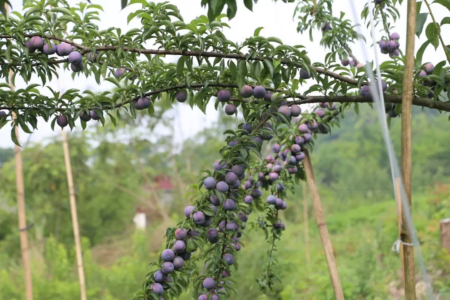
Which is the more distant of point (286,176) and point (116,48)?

point (286,176)

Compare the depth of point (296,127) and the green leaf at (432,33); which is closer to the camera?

green leaf at (432,33)

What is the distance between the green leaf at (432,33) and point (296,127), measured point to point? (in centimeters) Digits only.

72

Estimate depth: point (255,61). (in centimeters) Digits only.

189

